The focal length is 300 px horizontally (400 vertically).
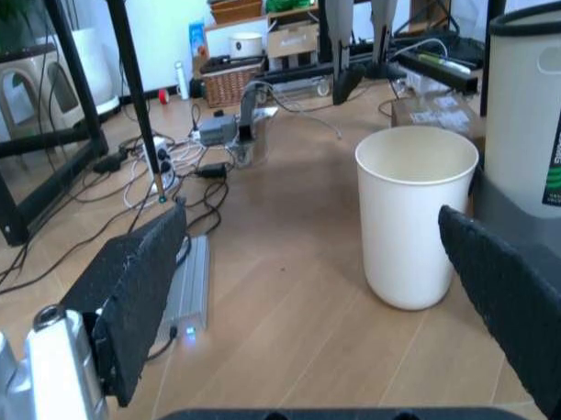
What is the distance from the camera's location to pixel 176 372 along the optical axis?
24.55 inches

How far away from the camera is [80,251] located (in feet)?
3.331

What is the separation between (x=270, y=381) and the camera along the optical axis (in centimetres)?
57.9

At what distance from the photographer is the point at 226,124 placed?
1526 millimetres

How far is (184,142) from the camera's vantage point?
1634 mm

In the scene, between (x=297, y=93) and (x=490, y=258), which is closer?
(x=490, y=258)

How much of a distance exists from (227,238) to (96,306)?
0.881m

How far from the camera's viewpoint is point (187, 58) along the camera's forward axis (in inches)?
98.42

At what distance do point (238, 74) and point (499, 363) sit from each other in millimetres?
1815

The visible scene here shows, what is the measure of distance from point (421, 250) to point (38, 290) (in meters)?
1.062

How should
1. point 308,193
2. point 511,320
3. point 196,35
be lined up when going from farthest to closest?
point 196,35 > point 308,193 > point 511,320

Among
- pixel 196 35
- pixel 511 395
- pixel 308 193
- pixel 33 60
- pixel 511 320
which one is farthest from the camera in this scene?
pixel 196 35

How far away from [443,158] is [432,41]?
1459 millimetres

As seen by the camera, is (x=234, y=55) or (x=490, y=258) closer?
(x=490, y=258)

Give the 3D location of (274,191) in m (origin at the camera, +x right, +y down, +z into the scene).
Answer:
(-0.020, -0.054, 1.117)

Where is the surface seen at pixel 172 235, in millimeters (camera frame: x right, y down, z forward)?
(-40, 7, 110)

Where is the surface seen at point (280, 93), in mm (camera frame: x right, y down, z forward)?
(1, -570, 1941)

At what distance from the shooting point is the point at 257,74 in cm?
191.3

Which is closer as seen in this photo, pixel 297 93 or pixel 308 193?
pixel 308 193

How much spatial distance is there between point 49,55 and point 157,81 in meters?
0.823

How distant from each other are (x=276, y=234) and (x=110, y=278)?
847 mm

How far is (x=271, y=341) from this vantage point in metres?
0.645

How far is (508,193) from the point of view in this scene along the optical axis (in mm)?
467
